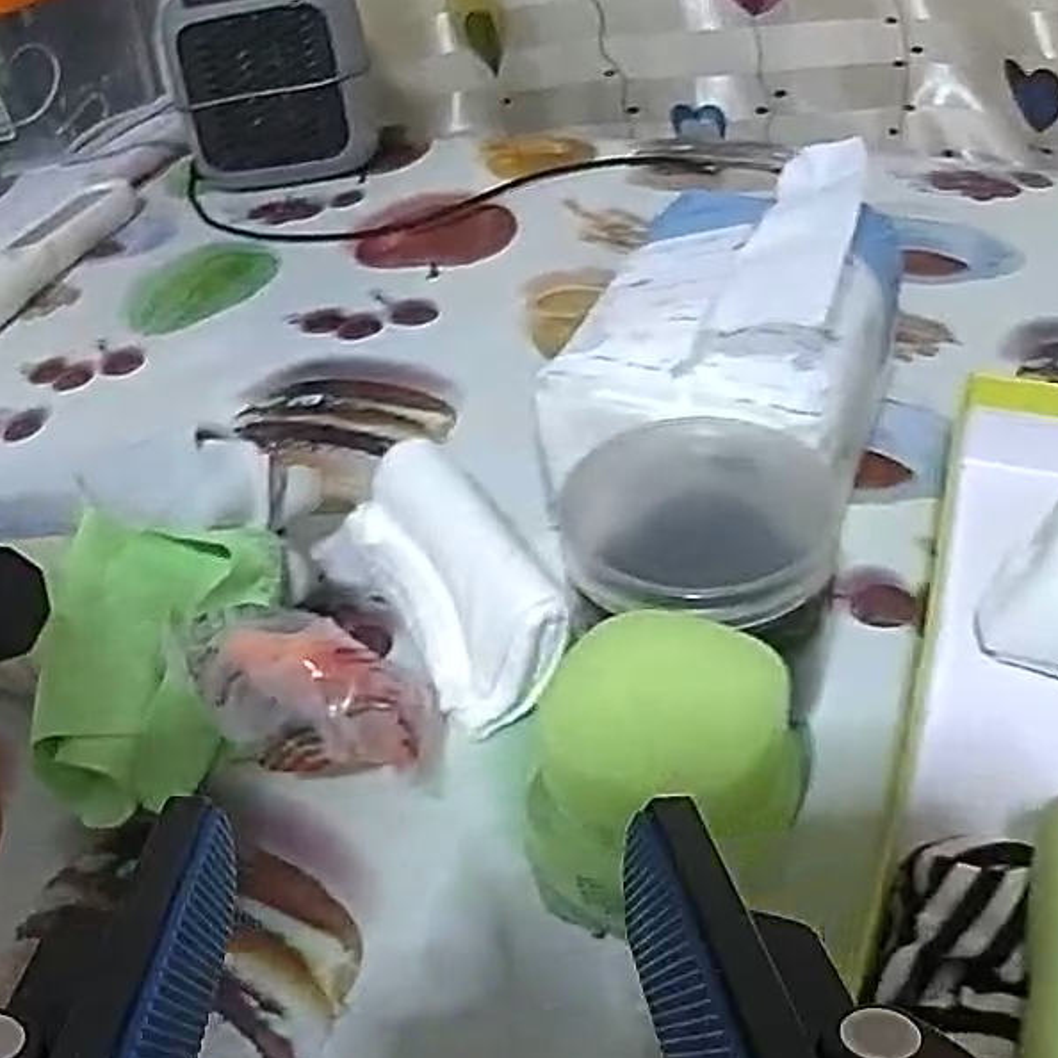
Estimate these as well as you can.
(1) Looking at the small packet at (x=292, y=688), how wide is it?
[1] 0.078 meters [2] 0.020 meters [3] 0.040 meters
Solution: 3
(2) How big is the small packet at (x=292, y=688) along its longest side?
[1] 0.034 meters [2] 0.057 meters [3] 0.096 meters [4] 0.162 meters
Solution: 2
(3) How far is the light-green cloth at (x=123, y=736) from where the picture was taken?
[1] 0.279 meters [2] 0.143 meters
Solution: 1
